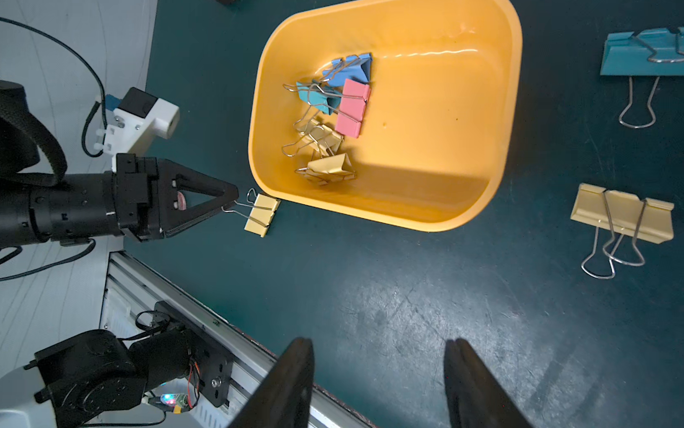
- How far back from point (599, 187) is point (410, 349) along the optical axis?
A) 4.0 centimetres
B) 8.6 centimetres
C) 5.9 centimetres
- B
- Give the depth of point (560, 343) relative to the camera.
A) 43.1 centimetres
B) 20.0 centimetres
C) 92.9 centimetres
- B
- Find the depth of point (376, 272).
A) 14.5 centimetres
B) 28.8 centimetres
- B
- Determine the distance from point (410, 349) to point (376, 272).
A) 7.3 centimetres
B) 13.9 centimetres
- A
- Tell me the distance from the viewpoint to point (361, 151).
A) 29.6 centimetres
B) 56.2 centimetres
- A
